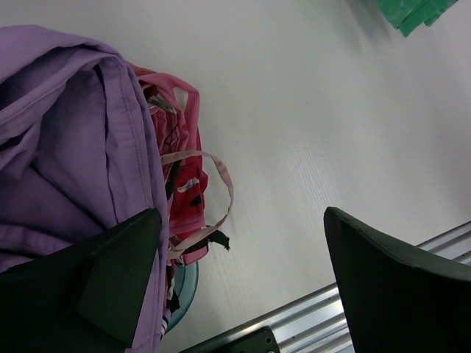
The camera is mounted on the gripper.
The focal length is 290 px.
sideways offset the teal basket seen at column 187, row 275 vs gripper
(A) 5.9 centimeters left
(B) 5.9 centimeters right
A
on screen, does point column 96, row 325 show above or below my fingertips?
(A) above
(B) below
B
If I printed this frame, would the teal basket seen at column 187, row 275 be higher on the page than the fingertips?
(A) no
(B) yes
A
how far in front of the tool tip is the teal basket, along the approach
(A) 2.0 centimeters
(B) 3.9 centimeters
B
